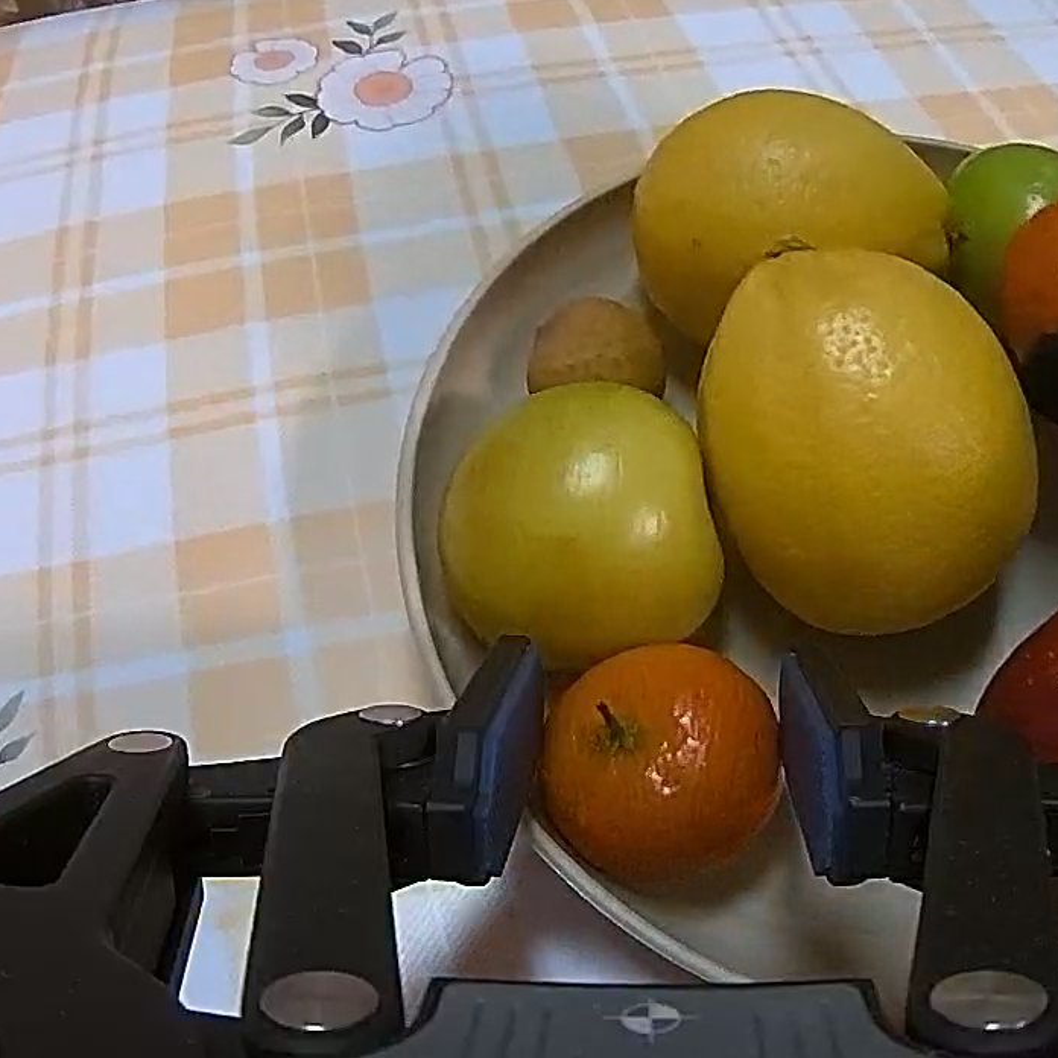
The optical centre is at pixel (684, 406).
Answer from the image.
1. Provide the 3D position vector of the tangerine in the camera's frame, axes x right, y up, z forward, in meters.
(0.001, -0.052, 0.148)
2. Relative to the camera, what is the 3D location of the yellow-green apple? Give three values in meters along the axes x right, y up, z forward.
(-0.011, -0.018, 0.166)
